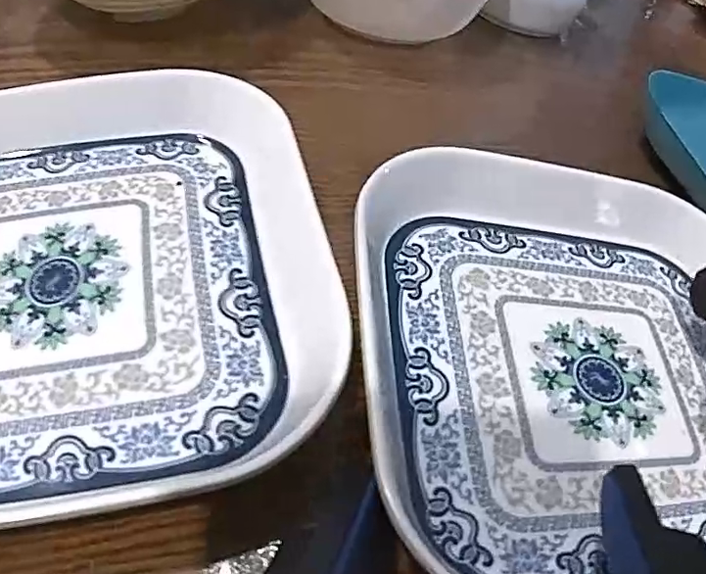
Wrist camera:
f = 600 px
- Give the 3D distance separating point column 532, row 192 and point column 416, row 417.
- 9.5 cm
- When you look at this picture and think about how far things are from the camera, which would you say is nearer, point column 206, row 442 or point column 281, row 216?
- point column 206, row 442
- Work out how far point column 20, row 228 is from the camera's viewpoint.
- 16.3 cm
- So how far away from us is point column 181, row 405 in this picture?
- 13.7 cm
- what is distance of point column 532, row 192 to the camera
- 19.7 cm
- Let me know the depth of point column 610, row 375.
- 16.3 cm
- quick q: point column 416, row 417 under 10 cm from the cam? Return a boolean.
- false
